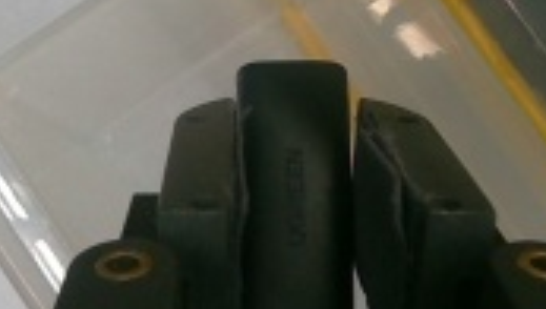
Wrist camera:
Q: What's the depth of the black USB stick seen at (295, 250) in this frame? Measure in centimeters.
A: Roughly 9.7 centimeters.
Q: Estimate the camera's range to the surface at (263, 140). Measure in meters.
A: Roughly 0.104 meters.
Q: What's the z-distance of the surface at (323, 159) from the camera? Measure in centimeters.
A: Roughly 10.3 centimeters.
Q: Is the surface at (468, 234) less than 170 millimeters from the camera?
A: Yes.
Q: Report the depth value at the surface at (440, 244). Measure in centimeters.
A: Roughly 7.6 centimeters.
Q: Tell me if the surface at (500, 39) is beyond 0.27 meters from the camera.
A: No.
